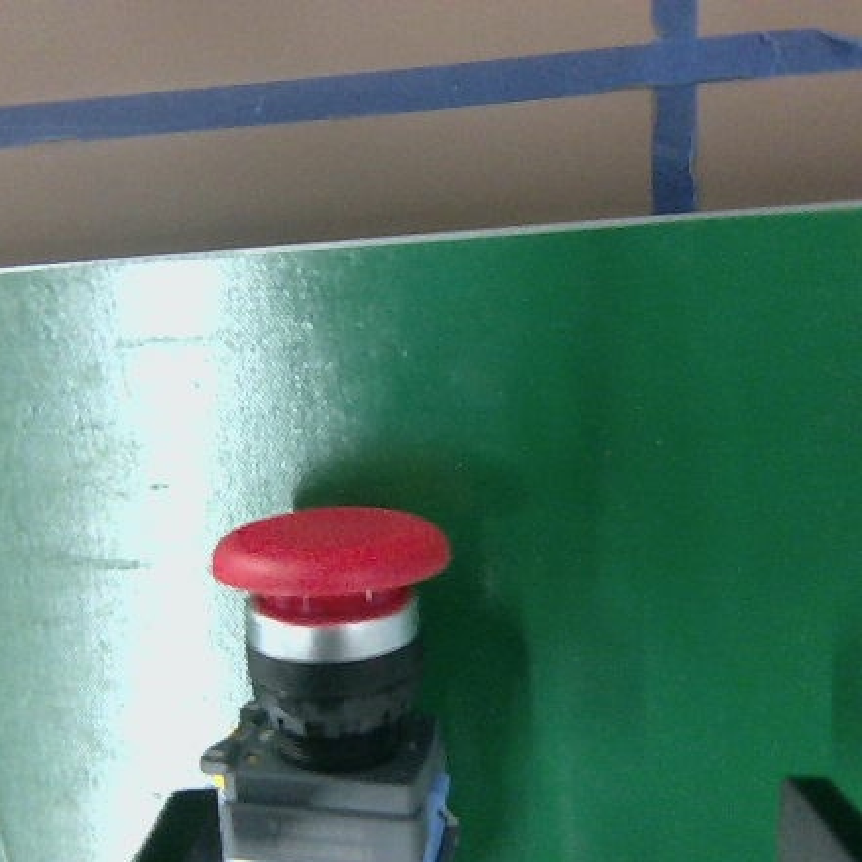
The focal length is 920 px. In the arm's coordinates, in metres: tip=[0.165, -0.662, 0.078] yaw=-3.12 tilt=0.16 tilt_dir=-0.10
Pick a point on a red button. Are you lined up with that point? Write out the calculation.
Red button: pixel (311, 552)
Where the gripper would land: (499, 777)
Gap right in the image ≈ -0.026 m
Gap up in the image ≈ 0.047 m
Image right, in the arm's axes = (cos(yaw), sin(yaw)) = (cos(-3.12), sin(-3.12)) = (-1.000, -0.022)
Image up, in the arm's axes = (-sin(yaw), cos(yaw)) = (0.022, -1.000)
Move = gap right * image right + gap up * image up = -0.026 * (-1.000, -0.022) + 0.047 * (0.022, -1.000) = (0.027, -0.046) m
New position = tip + move = (0.165, -0.662) + (0.027, -0.046) = (0.192, -0.708) m
Length of the move = sqrt(0.027^2 + (-0.046)^2) = 0.053 m
Lined up (within 0.02 m)? 0.053 >= 0.02, so no
